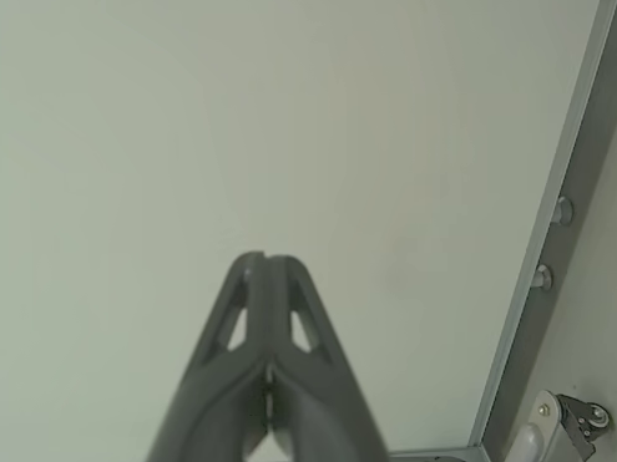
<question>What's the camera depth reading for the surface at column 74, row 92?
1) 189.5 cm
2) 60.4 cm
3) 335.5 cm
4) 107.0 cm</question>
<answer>2)</answer>
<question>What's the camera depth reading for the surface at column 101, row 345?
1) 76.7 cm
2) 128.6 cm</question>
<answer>1)</answer>
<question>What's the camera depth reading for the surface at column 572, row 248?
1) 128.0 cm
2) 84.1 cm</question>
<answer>2)</answer>
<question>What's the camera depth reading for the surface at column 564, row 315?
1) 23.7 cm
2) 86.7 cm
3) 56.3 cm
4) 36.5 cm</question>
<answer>2)</answer>
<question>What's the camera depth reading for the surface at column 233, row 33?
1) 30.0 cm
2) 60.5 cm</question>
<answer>2)</answer>
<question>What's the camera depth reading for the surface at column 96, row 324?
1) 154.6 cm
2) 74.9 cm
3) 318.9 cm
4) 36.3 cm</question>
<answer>2)</answer>
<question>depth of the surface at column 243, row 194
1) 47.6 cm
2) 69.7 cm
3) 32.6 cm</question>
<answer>2)</answer>
